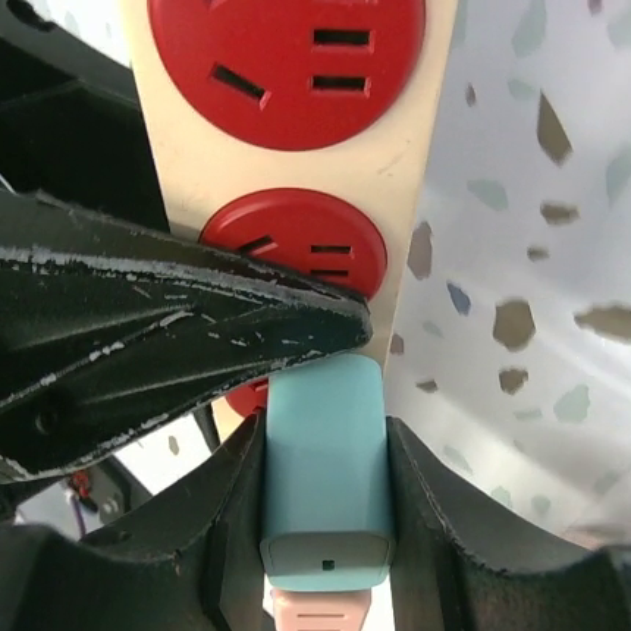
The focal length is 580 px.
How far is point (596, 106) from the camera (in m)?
0.145
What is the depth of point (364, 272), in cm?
11.2
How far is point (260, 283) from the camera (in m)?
0.104
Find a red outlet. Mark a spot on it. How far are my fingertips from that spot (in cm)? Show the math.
Where the fingertips would meet: pixel (329, 430), depth ≈ 14.9 cm
Red outlet: pixel (294, 242), depth ≈ 10.6 cm
Forward = object depth − fingertip depth = 10.6 − 14.9 = -4.3 cm
Right of the fingertips ≈ -0.6 cm
Down from the fingertips ≈ -3.9 cm
Distance = √(forward² + right² + down²) = √((-4.3)² + (-0.6)² + (-3.9)²) = 5.8 cm
